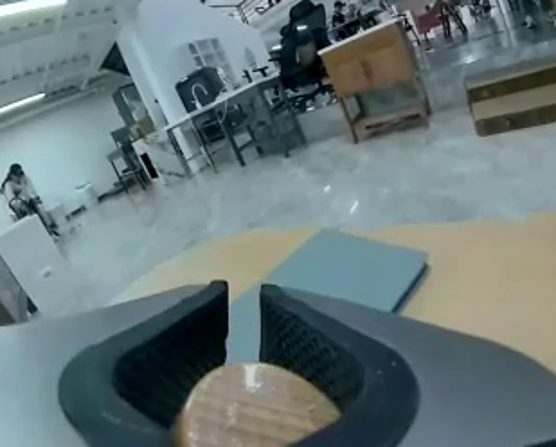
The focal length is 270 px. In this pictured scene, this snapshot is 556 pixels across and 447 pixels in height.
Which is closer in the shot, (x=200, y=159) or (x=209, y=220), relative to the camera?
(x=209, y=220)

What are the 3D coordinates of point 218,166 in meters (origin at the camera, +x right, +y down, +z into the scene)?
(-0.786, -0.735, 3.490)

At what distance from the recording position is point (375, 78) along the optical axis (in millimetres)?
1642

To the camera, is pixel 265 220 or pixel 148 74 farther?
pixel 148 74

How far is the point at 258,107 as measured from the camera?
2485 mm

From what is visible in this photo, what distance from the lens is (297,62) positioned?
8.858 ft

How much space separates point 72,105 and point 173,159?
2.68m

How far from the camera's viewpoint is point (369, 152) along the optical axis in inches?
71.28

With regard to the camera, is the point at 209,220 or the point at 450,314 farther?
the point at 209,220

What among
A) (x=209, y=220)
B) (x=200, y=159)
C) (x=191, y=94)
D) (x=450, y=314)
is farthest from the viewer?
(x=200, y=159)

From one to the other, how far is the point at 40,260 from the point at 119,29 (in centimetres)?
348.0

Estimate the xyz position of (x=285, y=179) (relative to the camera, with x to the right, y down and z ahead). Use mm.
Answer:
(58, -330, 2059)

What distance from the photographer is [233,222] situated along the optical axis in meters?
1.78

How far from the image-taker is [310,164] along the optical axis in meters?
2.10

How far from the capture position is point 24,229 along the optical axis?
6.753 ft

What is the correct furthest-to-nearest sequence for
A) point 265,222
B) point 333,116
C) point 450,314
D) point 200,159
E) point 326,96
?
point 200,159, point 326,96, point 333,116, point 265,222, point 450,314

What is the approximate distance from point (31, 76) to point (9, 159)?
1.61 m

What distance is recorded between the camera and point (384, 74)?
159.5 cm

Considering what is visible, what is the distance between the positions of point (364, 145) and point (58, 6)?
13.066ft

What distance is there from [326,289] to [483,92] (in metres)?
1.85

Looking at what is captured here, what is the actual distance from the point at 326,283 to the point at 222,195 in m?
2.16

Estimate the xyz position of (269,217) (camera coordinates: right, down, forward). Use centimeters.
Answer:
(-5.3, -3.6, 164.2)

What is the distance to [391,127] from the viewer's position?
204.6 centimetres
